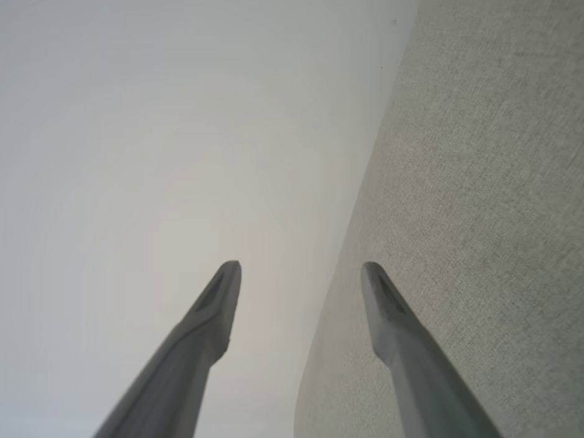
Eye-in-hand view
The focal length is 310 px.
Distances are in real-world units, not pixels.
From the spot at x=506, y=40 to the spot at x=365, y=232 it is 21 centimetres.
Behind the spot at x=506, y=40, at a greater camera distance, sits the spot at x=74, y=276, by 50 centimetres.
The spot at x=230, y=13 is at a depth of 43 centimetres.
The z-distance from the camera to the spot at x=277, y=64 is 47 centimetres.
